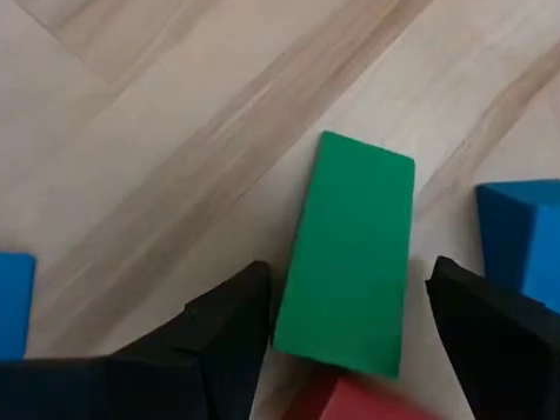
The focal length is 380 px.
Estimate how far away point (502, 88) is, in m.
0.121
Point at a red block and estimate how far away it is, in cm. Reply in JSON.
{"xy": [341, 399], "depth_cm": 8.5}
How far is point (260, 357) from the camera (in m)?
0.095
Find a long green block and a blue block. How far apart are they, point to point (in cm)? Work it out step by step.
Long green block: pixel (348, 255), depth ≈ 9.3 cm
Blue block: pixel (552, 242), depth ≈ 9.5 cm
Difference in the image plane ≈ 5.1 cm
Depth difference = 9.5 − 9.3 = 0.2 cm
Distance = √(difference in the image plane² + depth difference²) = √(5.1² + 0.2²) = 5.1 cm
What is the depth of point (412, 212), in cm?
11.2
